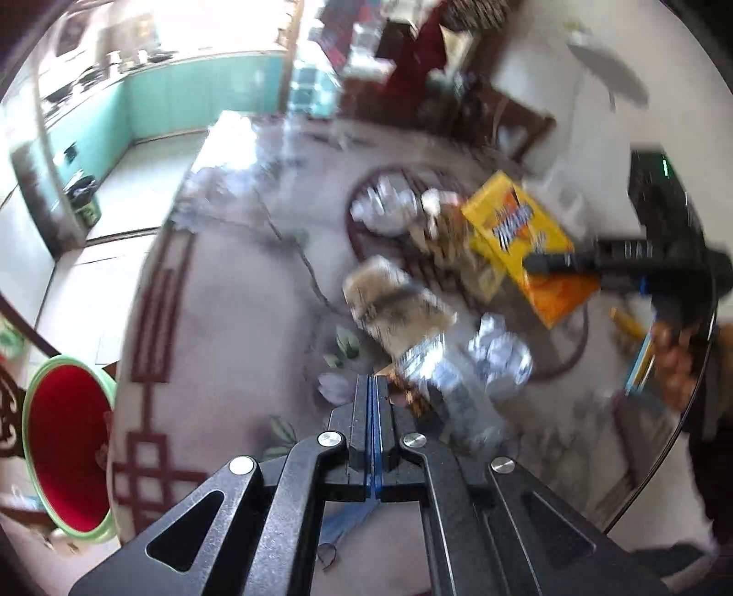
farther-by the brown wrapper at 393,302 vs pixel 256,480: 17.3 cm
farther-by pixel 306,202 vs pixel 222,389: 14.8 cm
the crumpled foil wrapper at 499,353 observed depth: 22.5 cm
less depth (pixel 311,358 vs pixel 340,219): pixel 311,358
